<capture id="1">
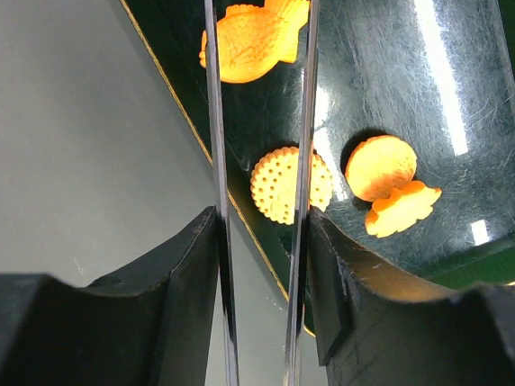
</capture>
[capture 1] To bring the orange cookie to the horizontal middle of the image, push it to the left.
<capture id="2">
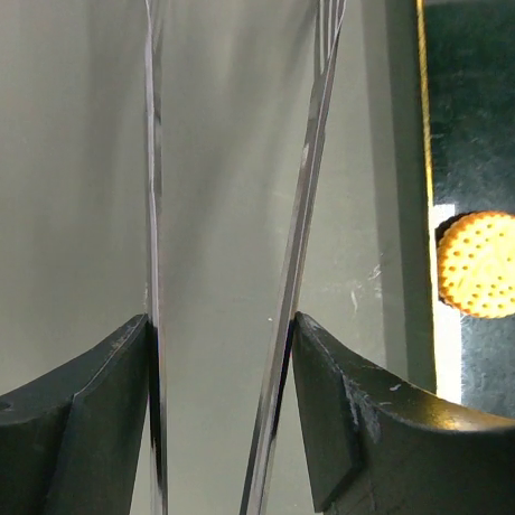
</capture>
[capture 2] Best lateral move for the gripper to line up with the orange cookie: right.
